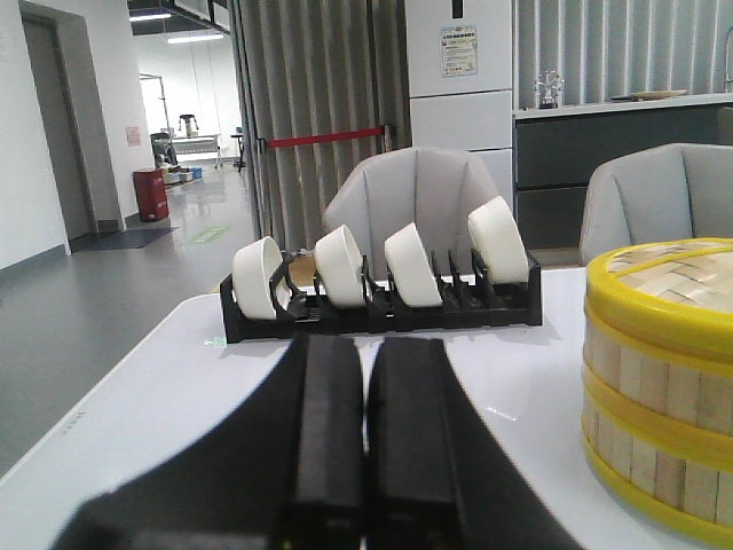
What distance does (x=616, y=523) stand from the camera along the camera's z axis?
374 millimetres

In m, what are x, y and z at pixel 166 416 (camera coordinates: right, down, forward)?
(-0.198, 0.165, 0.558)

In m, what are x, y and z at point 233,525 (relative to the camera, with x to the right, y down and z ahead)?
(-0.016, 0.034, 0.069)

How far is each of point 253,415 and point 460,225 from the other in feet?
4.821

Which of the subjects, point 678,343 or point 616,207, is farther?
point 616,207

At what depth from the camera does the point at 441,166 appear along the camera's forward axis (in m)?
1.583

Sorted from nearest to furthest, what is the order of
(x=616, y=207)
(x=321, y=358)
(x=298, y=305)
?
(x=321, y=358) < (x=298, y=305) < (x=616, y=207)

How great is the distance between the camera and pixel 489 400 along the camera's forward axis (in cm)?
53.9

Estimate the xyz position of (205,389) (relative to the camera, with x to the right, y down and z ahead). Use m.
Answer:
(-0.175, 0.151, 0.609)

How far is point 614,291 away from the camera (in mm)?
382

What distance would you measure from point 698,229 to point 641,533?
0.852m

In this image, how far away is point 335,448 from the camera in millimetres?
89

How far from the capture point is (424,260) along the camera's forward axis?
0.691m

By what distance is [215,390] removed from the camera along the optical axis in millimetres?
605

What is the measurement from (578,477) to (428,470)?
1.295 feet

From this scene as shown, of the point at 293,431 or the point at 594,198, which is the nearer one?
the point at 293,431

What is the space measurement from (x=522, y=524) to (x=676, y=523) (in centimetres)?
36.0

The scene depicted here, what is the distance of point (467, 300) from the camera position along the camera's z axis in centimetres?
73.3

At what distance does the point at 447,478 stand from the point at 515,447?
0.419m

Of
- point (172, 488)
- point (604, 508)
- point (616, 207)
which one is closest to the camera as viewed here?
point (172, 488)

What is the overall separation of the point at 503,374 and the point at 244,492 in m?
0.545

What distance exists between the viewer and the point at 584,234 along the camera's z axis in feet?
3.344

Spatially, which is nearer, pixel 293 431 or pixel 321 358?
pixel 293 431
